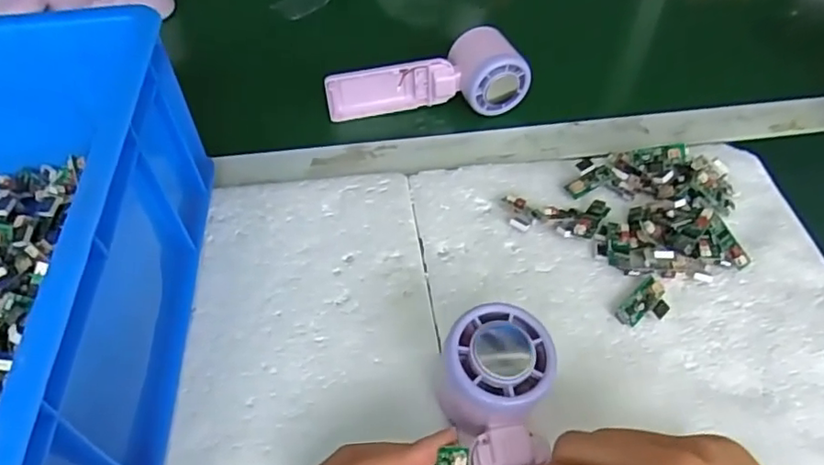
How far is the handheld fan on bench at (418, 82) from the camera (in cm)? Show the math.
Endpoints: (324, 80), (531, 72)
Actual span ≈ 17.4 cm
Apparent span = √((531 - 324)² + (80 - 72)²) = 207 px
Focal length ≈ 600 px
Depth = focal length · actual span / apparent span = 600 · 17.4 / 207 = 50.4 cm
